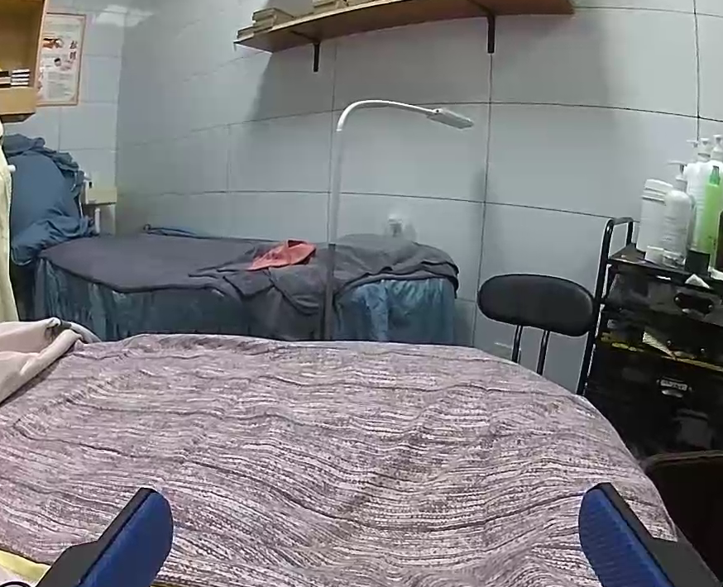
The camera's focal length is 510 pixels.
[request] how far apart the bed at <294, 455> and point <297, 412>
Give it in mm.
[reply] 65 mm
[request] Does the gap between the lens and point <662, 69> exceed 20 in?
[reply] yes
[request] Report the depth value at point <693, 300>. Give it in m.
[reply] 0.710 m
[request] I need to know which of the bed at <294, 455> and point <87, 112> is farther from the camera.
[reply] point <87, 112>
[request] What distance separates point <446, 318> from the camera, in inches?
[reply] 51.0 in
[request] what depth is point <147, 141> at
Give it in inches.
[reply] 100.5 in
